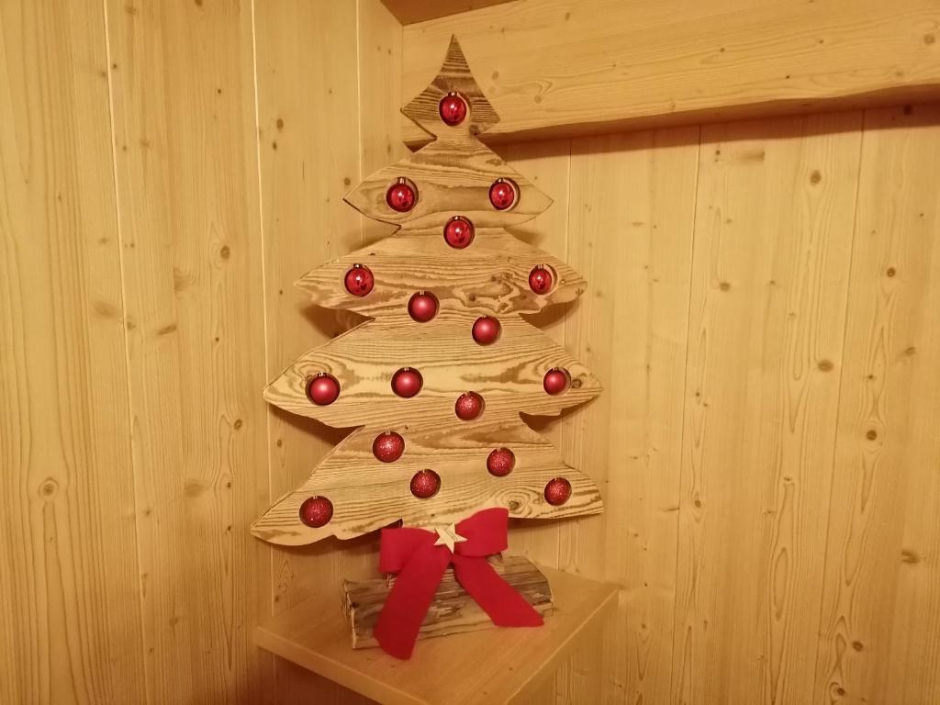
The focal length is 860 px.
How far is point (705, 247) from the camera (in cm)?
150.1
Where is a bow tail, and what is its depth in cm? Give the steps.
Pixel: (411, 600)
Edges: (386, 653), (435, 546)
Apparent span = sqrt((435 - 386)^2 + (653 - 546)^2) = 118 px
Actual span ≈ 18.9 cm
Distance = focal length * actual span / apparent span = 860 * 18.9 / 118 = 137.7 cm
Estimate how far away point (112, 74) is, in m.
1.21
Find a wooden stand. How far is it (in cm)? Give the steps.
Pixel: (444, 602)
Edges: (347, 616), (548, 586)
Apparent span = sqrt((548 - 347)^2 + (616 - 586)^2) = 203 px
Actual span ≈ 34.2 cm
Distance = focal length * actual span / apparent span = 860 * 34.2 / 203 = 144.9 cm
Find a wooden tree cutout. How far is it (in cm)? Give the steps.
Pixel: (437, 347)
Edges: (411, 523), (456, 42)
Apparent span = sqrt((456 - 411)^2 + (523 - 42)^2) = 483 px
Actual span ≈ 80.1 cm
Distance = focal length * actual span / apparent span = 860 * 80.1 / 483 = 142.6 cm
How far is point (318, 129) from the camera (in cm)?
150.0
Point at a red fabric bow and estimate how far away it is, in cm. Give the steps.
Pixel: (430, 573)
Edges: (386, 600), (504, 550)
Apparent span = sqrt((504 - 386)^2 + (600 - 550)^2) = 128 px
Actual span ≈ 21.4 cm
Distance = focal length * actual span / apparent span = 860 * 21.4 / 128 = 143.8 cm
